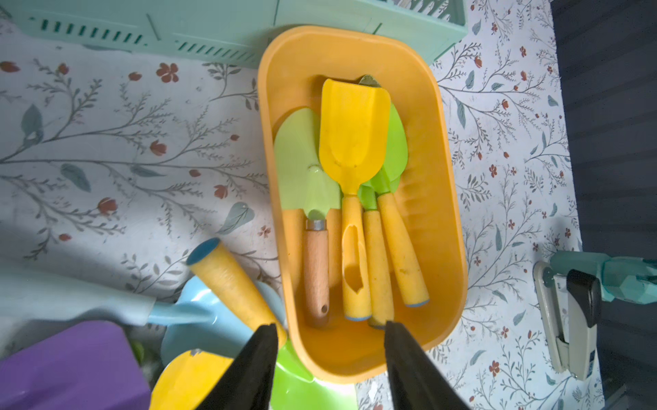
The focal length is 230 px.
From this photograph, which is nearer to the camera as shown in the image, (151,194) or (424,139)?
(151,194)

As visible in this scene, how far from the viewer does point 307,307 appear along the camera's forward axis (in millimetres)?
200

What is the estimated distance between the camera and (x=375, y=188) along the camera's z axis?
23.5 cm

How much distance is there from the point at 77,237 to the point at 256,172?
13.1 centimetres

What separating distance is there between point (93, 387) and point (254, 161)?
177mm

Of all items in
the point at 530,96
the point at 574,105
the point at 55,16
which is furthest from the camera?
the point at 574,105

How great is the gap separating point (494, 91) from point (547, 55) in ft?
0.547

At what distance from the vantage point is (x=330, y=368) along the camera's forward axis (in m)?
0.160

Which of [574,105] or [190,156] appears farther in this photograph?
[574,105]

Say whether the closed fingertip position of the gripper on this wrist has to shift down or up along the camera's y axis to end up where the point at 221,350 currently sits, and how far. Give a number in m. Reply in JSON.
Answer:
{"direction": "down", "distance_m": 0.059}

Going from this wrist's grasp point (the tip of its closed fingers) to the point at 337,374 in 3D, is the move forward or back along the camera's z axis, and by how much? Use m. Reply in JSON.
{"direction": "forward", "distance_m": 0.062}

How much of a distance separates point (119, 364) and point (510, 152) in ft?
1.579

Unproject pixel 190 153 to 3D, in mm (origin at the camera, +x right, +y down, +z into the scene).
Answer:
(-114, -39, 191)

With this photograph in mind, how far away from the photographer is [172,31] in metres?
0.168

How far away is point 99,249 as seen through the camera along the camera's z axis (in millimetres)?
165

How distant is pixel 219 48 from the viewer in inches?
7.34

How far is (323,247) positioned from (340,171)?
0.070 meters

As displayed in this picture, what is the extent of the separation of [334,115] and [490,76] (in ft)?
0.944

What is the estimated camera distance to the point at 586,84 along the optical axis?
1.410 feet

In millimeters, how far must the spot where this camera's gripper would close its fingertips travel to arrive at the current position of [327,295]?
110

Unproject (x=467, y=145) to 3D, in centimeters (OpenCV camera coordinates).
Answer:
(19.1, -7.5, 31.3)

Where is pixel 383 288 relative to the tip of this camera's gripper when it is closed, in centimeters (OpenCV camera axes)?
(5.1, 2.1, 11.2)

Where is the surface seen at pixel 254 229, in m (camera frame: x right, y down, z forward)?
(-0.065, 0.021, 0.206)

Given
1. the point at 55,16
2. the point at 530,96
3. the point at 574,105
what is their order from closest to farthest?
the point at 55,16
the point at 530,96
the point at 574,105

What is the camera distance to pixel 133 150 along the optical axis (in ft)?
0.582

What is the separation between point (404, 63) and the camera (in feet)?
0.685

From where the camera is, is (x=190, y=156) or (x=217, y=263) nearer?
(x=217, y=263)
